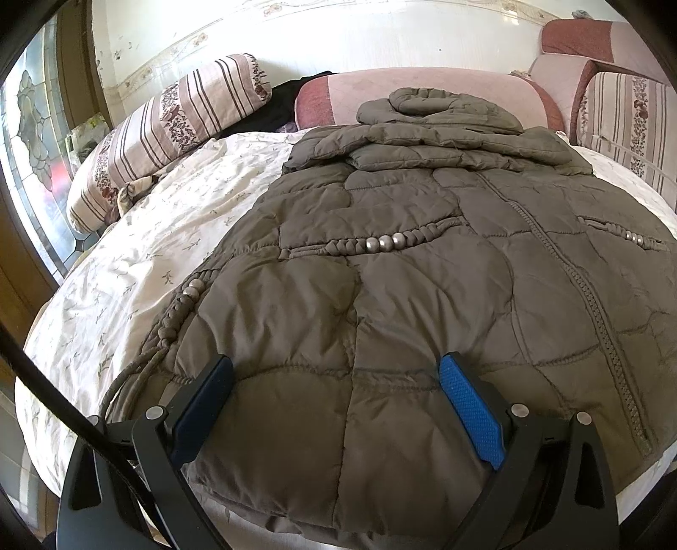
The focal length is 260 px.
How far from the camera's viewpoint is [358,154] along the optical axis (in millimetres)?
282

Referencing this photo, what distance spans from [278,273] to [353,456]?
0.347ft

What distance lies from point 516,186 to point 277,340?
27.1 cm

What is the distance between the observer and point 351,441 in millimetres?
84

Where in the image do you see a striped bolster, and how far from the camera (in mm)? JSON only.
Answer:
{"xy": [169, 127], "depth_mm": 497}

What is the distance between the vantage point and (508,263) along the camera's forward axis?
0.130 m

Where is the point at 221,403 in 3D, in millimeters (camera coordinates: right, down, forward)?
(-47, 49, 90)

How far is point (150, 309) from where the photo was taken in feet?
0.539

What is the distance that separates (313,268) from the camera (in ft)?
0.503

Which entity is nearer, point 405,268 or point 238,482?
point 238,482

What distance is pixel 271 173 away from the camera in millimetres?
448

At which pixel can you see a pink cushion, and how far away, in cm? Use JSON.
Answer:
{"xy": [395, 79], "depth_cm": 50.5}

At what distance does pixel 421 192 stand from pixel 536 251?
0.391 feet

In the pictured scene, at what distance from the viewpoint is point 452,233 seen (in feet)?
0.545

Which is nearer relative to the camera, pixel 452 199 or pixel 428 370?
pixel 428 370

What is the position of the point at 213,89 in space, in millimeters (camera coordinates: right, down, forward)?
(-322, -502, 483)

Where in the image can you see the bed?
(140, 271)

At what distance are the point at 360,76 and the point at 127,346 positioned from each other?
2.410 ft

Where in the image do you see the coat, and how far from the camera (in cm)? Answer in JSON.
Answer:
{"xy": [423, 275], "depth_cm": 14.3}

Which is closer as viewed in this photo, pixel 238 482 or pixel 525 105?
pixel 238 482

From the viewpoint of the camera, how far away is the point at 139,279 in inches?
8.77
